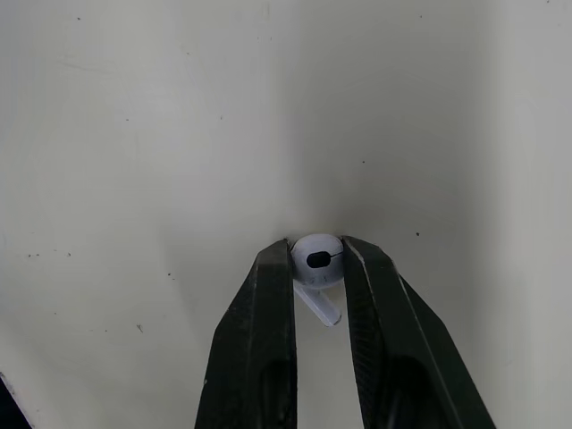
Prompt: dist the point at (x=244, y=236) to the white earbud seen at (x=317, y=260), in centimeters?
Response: Approximately 2.3 centimeters.

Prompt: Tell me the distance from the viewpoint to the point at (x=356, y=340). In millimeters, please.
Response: Approximately 77 millimeters.

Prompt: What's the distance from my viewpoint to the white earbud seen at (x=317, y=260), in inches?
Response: Approximately 3.7 inches.

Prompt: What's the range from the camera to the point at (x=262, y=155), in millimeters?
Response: Approximately 94 millimeters.

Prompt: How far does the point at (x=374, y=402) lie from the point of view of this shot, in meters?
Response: Approximately 0.066 meters.

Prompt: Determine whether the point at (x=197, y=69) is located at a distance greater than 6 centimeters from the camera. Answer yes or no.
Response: Yes.

